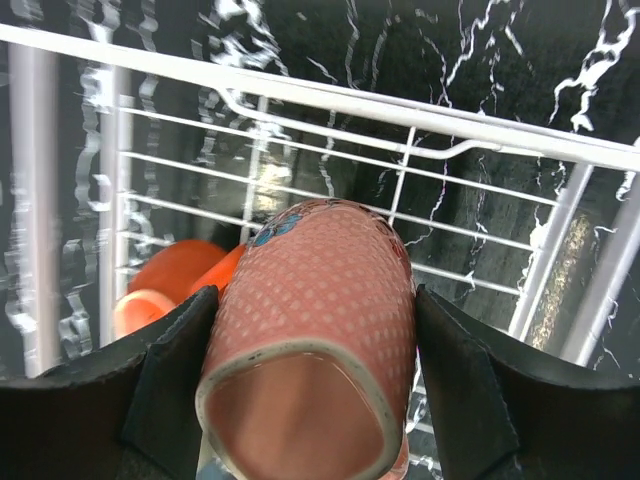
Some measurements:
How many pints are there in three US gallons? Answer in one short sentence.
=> There are 24 US pints in three US gallons.
Depth order question: does the surface at (x=339, y=145) come after the surface at (x=49, y=212) going away from the camera?
=> No
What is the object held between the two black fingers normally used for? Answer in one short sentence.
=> It is normally used for drinking from.
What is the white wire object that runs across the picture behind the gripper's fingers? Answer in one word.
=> Rack
What's the z-distance of the salmon mug located at (x=322, y=301) from the camera? I need it in meters.
=> 0.104 meters
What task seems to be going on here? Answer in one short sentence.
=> A gripper is moving an upside-down mug into or out of a dish rack.
Which one's further back, the surface at (x=105, y=377) or the surface at (x=515, y=69)?
=> The surface at (x=515, y=69)
